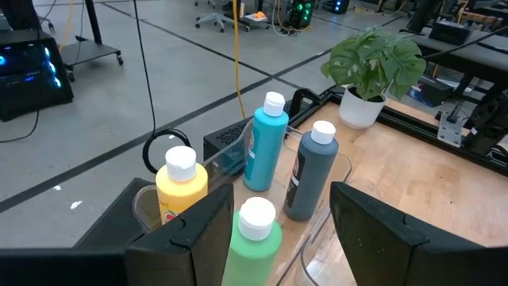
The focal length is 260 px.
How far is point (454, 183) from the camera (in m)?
0.530
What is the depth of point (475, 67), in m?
0.819
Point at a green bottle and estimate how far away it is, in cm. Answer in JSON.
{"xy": [256, 237], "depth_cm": 20.1}
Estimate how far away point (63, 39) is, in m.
2.838
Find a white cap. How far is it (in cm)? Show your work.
Position in the image: (258, 209)
Endpoints: (249, 238), (262, 197)
Apparent size = √((262 - 249)² + (238 - 197)²) = 43 px
Actual size ≈ 3.3 cm
Depth = focal length · actual size / apparent size = 260 · 3.3 / 43 = 20.0 cm
